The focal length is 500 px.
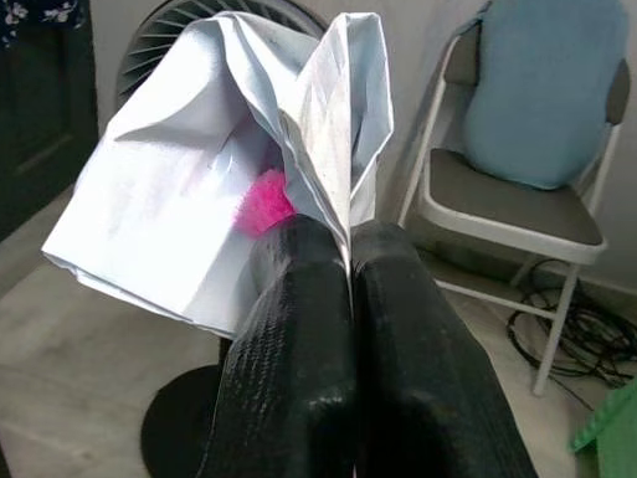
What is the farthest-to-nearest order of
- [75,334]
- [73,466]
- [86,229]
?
[75,334], [73,466], [86,229]

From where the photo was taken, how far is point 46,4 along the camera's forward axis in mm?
1046

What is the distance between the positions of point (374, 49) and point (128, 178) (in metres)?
0.06

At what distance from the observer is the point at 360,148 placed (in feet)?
0.35

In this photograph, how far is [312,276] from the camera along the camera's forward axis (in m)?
0.07

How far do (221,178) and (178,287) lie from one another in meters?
0.03

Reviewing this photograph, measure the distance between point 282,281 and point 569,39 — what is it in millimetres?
1159

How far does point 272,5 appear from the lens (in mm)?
453

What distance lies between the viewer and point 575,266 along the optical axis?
3.548ft

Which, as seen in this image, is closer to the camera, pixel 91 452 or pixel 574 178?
pixel 91 452

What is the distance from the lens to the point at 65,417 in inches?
35.67

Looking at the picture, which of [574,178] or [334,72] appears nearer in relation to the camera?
[334,72]

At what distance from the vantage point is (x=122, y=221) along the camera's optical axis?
0.321 ft

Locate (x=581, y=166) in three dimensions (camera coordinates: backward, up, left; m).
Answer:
(-1.103, 0.155, -0.563)

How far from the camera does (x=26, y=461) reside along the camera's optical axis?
84.7 centimetres

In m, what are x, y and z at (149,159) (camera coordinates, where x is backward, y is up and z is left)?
(-0.105, 0.017, 0.036)

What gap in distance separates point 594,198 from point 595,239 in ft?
0.56

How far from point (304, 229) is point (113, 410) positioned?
0.98 meters

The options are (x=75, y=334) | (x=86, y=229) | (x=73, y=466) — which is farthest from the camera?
(x=75, y=334)

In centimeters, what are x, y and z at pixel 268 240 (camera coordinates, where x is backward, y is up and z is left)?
(-9.4, 0.0, 0.9)

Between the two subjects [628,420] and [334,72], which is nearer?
[334,72]

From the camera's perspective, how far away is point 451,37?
3.833 feet

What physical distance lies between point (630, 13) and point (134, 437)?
129.9cm
